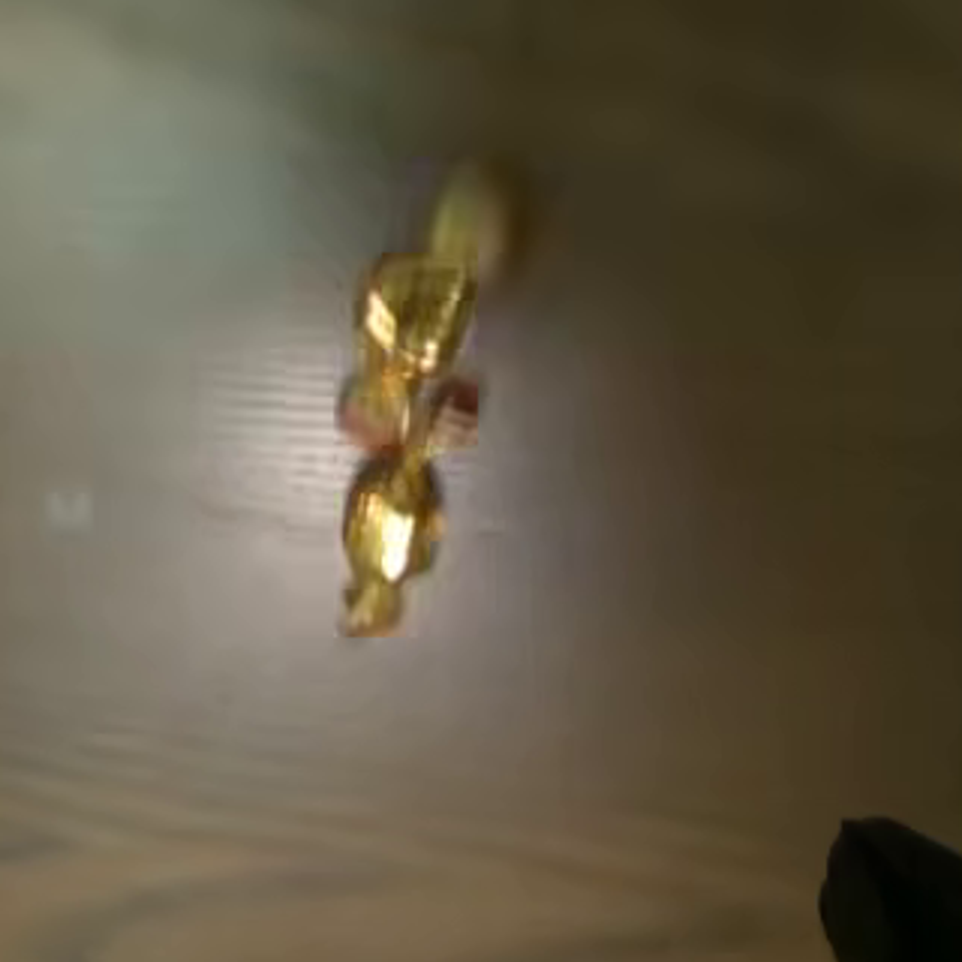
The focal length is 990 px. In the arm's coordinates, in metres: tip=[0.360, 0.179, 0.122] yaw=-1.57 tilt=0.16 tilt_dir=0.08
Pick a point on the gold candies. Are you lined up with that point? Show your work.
Gold candies: at (398, 416)
Spot straight below the gripper: (393, 461)
Offset right in the picture ~ 0.001 m
Offset up in the picture ~ 0.010 m
Picture right, in the arm's axes = (cos(yaw), sin(yaw)) = (cos(-1.57), sin(-1.57)) = (0.001, -1.000)
Picture up, in the arm's axes = (-sin(yaw), cos(yaw)) = (1.000, 0.001)
Move = offset right * picture right + offset up * picture up = 0.001 * (0.001, -1.000) + 0.010 * (1.000, 0.001) = (0.010, -0.001) m
Goal = tip + move = (0.360, 0.179) + (0.010, -0.001) = (0.370, 0.178) m
Distance to move = sqrt(0.010**2 + (-0.001)**2) = 0.010 m
Lined up (within 0.02 m)? 0.010 < 0.02, so yes
